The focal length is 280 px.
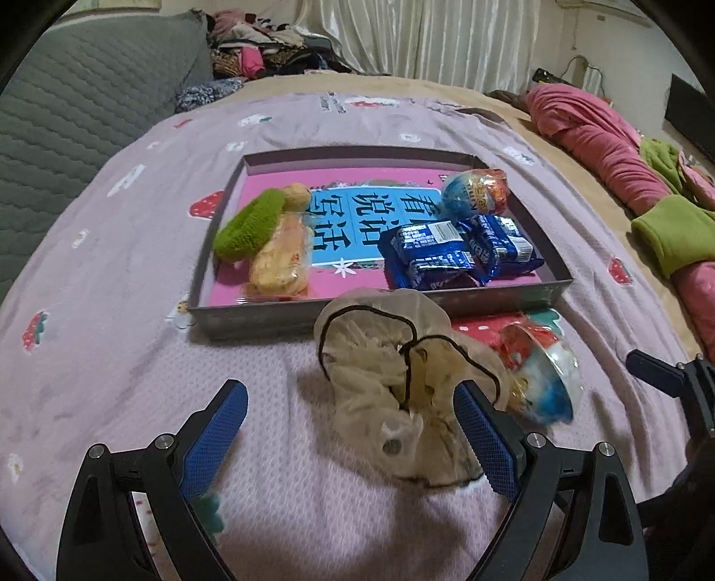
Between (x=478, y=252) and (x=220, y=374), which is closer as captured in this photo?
(x=220, y=374)

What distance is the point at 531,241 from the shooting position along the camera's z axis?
232 millimetres

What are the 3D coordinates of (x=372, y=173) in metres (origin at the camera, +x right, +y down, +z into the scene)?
(0.023, -0.157, 0.302)

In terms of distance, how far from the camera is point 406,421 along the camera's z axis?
4.41 inches

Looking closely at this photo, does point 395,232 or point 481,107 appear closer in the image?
point 395,232

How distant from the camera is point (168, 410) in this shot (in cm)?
13.3

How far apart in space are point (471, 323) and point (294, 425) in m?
0.139

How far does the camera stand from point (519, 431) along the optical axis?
72 mm

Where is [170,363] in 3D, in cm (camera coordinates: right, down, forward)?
(-12.3, 3.9, 15.4)

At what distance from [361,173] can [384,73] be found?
2.090m

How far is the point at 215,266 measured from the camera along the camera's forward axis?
200mm

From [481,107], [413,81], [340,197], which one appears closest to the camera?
[340,197]

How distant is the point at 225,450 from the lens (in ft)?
0.282

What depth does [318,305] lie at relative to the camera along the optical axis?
0.161 meters

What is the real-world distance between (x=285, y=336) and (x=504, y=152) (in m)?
0.489

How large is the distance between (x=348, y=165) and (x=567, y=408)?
32.4cm

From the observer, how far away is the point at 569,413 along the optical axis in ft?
0.343

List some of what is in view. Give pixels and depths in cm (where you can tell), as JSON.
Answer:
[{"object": "wrapped toy egg", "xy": [543, 380], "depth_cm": 11.3}, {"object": "bedspread", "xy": [112, 250]}, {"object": "beige scrunchie", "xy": [402, 385], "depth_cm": 12.9}, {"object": "green scrunchie", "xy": [248, 226], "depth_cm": 18.4}, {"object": "grey tray", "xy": [268, 315], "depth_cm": 16.1}, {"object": "biscuit pack", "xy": [279, 259], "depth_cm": 18.2}]
